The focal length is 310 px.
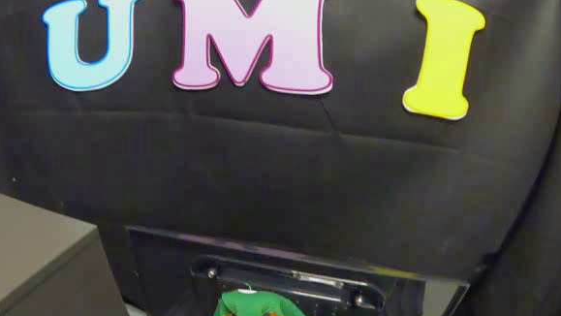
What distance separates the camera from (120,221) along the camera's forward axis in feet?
2.78

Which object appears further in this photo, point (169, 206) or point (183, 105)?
point (169, 206)

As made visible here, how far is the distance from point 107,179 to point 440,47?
3.136ft

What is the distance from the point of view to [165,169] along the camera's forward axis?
2.535 ft

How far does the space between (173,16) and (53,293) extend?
2.243 feet

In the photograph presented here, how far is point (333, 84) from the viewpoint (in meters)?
0.66

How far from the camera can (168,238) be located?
324 millimetres

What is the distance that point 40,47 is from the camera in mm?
666

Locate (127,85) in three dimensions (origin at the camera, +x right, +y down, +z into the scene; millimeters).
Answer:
(-380, -218, 703)

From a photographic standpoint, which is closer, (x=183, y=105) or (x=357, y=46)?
(x=357, y=46)

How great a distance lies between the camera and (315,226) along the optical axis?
30.57 inches

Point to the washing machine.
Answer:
(304,283)

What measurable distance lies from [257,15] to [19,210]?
0.63 metres

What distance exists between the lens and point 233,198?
77.8cm

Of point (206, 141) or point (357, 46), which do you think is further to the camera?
point (206, 141)

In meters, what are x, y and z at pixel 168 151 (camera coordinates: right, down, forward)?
(-0.283, -0.022, 0.755)

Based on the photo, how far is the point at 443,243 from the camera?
749 millimetres

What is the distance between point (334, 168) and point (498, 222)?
52.7 centimetres
